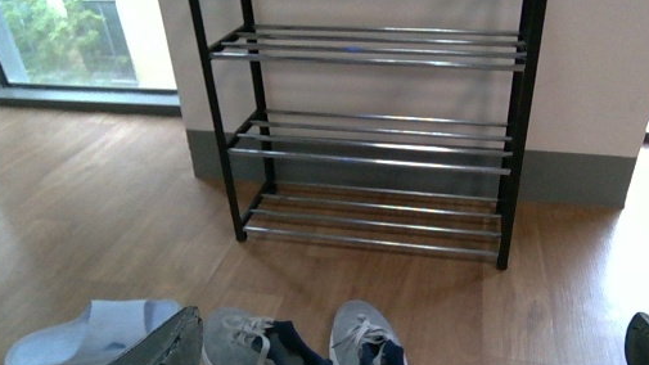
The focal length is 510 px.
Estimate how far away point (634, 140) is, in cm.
95.8
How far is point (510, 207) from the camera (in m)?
0.82
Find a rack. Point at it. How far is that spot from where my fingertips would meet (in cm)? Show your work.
Where the fingertips would meet: at (413, 325), depth ≈ 10.0 cm
Rack: at (328, 210), depth ≈ 108.3 cm
Ahead = object depth - fingertip depth = 108.3 - 10.0 = 98.3 cm
Right of the fingertips ≈ -10.2 cm
Down from the fingertips ≈ -2.3 cm
Total distance = √(ahead² + right² + down²) = √(98.3² + (-10.2)² + (-2.3)²) = 98.9 cm
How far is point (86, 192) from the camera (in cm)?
114.7
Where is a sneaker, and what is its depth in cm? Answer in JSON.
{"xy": [365, 346], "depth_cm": 62.4}
